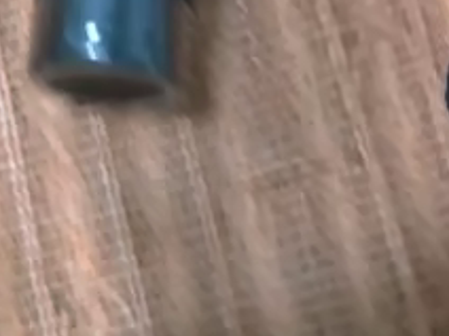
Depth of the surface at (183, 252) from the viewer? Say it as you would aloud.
twenty-three centimetres
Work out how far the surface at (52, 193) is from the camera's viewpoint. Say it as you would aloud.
twenty-three centimetres
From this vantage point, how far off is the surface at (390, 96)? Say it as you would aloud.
twenty-five centimetres
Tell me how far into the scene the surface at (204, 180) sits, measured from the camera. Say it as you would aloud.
twenty-four centimetres
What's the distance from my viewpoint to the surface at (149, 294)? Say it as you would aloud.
twenty-three centimetres
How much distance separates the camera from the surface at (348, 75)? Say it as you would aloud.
twenty-four centimetres
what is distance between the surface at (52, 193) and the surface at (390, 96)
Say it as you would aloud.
twelve centimetres
